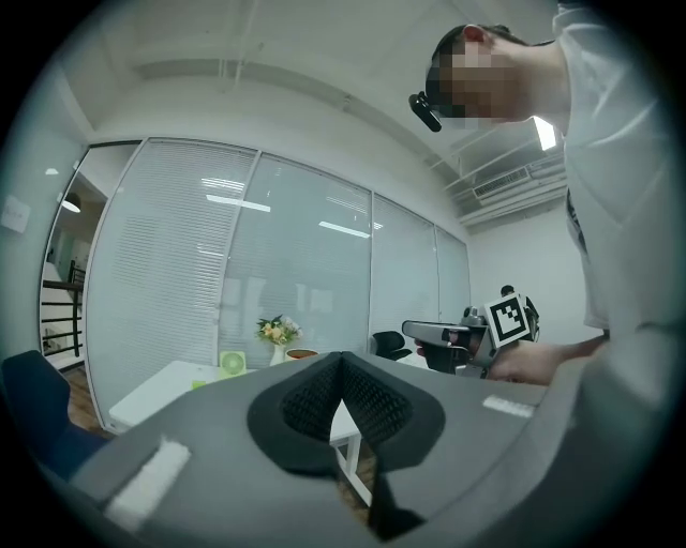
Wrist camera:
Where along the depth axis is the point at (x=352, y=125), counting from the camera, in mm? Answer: The depth is 1564 mm.
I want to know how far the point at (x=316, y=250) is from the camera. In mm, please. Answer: About 1159 mm from the camera.
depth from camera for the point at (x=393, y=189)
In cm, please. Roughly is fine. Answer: I'd say 169 cm.
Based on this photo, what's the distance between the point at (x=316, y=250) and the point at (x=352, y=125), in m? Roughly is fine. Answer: They're about 1.72 m apart.
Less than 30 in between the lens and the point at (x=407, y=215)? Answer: no
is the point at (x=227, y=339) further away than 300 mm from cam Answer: yes
